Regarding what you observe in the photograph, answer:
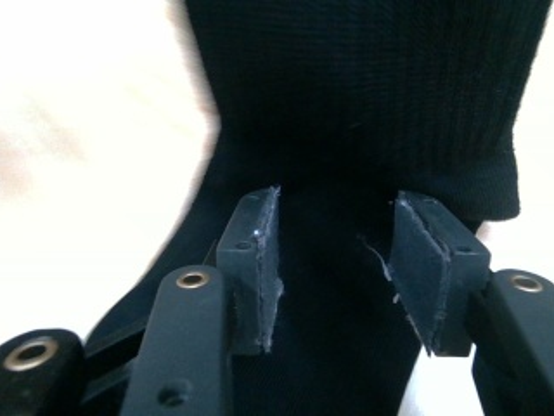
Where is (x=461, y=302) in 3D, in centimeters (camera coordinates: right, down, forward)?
(3.2, 1.6, 6.3)

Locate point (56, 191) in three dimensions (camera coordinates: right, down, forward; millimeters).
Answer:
(-84, -6, 150)

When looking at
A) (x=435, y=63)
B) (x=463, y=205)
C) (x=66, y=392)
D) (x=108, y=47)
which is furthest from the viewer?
(x=108, y=47)

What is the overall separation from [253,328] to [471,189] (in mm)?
69

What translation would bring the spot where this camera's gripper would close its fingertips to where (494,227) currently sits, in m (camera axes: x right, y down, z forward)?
(0.058, 0.000, 0.013)

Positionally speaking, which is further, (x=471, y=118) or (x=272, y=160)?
(x=272, y=160)

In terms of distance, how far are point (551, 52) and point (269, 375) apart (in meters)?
0.19

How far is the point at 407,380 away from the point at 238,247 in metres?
0.06

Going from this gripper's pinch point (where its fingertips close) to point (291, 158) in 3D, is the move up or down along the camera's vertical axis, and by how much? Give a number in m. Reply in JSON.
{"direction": "up", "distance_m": 0.021}

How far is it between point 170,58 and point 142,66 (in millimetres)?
14

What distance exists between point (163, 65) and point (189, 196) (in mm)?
79

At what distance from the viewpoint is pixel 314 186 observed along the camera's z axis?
109mm

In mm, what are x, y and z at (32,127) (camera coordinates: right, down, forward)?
(-105, -35, 169)

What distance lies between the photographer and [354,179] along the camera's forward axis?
0.11 m

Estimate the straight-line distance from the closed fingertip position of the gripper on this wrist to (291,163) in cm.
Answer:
2.3

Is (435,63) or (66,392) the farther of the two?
(435,63)

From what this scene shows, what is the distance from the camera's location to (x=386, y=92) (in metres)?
0.09

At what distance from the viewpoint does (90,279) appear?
0.13 metres

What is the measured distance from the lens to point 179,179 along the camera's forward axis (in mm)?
148

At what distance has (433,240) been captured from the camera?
69mm

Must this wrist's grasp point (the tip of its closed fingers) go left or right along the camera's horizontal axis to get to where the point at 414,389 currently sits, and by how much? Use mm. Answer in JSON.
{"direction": "right", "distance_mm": 20}

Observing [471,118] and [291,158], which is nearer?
[471,118]

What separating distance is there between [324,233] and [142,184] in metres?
0.08

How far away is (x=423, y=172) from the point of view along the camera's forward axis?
98 mm

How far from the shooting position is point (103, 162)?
0.510 ft

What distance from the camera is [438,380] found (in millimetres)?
101

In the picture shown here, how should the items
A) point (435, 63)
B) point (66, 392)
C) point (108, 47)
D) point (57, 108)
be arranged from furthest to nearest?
point (108, 47), point (57, 108), point (435, 63), point (66, 392)
